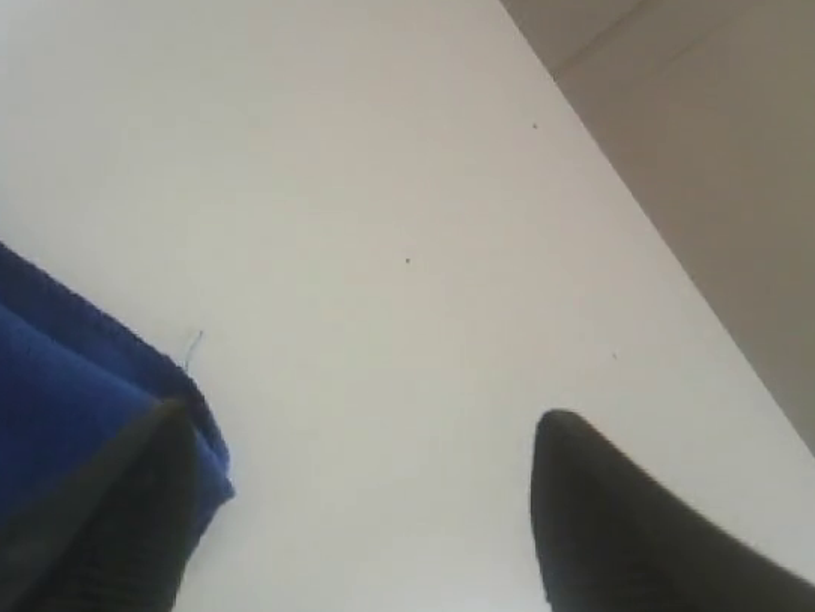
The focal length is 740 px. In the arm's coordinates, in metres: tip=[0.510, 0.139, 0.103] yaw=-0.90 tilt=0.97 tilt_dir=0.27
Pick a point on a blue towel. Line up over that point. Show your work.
Blue towel: at (15, 379)
Spot straight below the gripper: (169, 538)
Offset right in the picture ≈ -0.046 m
Offset up in the picture ≈ 0.031 m
Picture right, in the arm's axes = (cos(yaw), sin(yaw)) = (cos(-0.90), sin(-0.90)) = (0.622, -0.783)
Picture up, in the arm's axes = (-sin(yaw), cos(yaw)) = (0.783, 0.622)
Move = offset right × picture right + offset up × picture up = -0.046 × (0.622, -0.783) + 0.031 × (0.783, 0.622) = (-0.004, 0.055) m
New position = tip + move = (0.510, 0.139) + (-0.004, 0.055) = (0.506, 0.194) m
Distance to move = √((-0.004)² + 0.055²) = 0.055 m
Lined up before the move (within 0.02 m)? 0.055 ≥ 0.02, so no
